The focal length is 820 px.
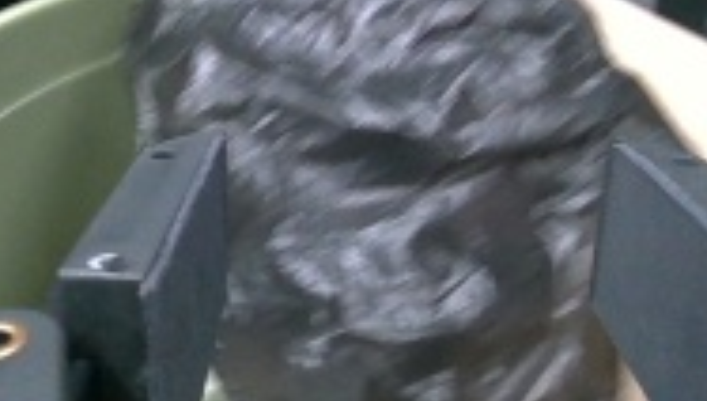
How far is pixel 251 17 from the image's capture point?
0.23 metres

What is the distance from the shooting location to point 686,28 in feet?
5.54

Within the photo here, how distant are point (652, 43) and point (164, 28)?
489 millimetres

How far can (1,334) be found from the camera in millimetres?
68

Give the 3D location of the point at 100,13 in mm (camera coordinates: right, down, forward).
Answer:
(-95, -71, 302)

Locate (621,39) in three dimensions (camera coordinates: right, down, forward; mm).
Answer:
(209, -126, 639)

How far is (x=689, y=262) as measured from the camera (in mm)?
85

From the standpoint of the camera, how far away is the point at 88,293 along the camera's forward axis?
0.232ft

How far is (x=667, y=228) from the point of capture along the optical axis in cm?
8.9

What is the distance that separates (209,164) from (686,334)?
0.179ft

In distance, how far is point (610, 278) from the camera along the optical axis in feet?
0.36

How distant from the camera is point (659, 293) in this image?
0.09 meters

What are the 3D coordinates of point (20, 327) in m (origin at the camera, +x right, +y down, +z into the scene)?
(-0.027, 0.010, 0.068)

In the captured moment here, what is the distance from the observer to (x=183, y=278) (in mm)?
82
